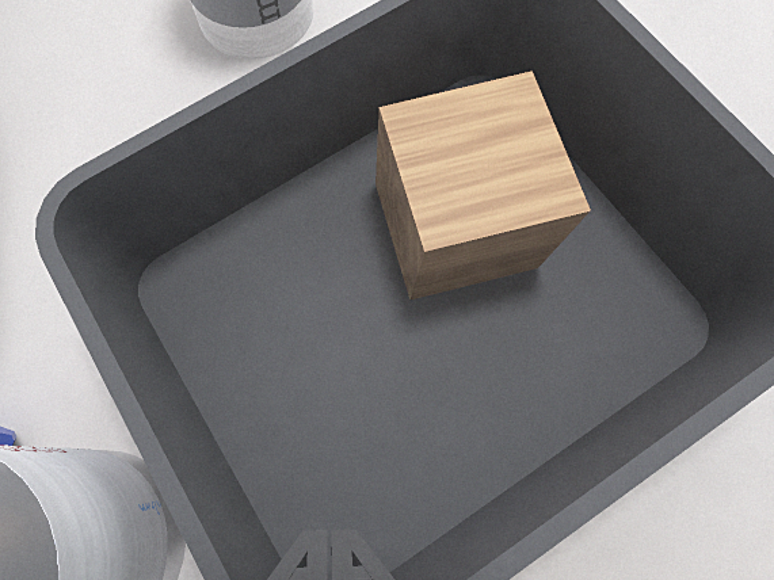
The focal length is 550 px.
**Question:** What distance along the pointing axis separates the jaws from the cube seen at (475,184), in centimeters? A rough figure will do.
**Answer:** Close to 4cm.

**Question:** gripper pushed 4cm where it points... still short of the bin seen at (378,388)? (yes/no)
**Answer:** yes

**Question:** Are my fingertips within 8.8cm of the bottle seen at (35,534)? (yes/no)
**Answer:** yes

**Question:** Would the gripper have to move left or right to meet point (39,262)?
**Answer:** Confirmed: left.

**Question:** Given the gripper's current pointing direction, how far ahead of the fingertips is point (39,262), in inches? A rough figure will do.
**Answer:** About 3in along the axis.

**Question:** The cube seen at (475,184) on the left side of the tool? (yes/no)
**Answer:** no

